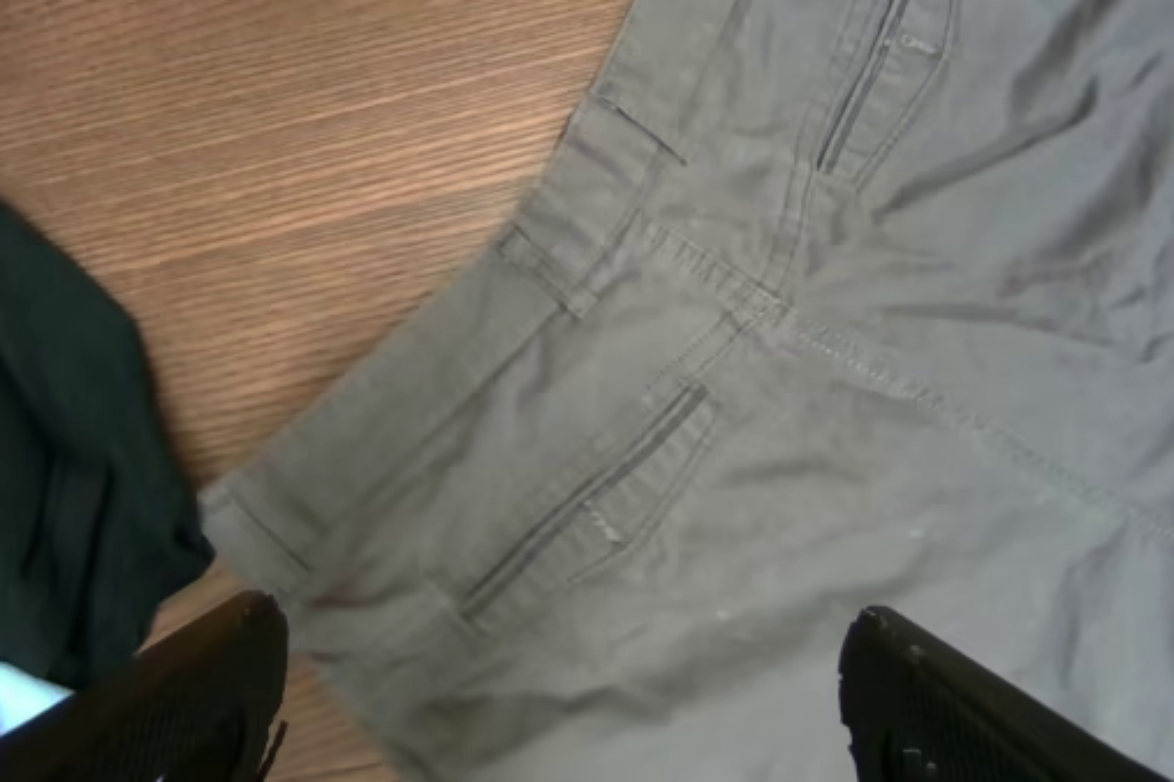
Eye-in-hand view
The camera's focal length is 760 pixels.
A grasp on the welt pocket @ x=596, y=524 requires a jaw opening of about 3.8 centimetres.
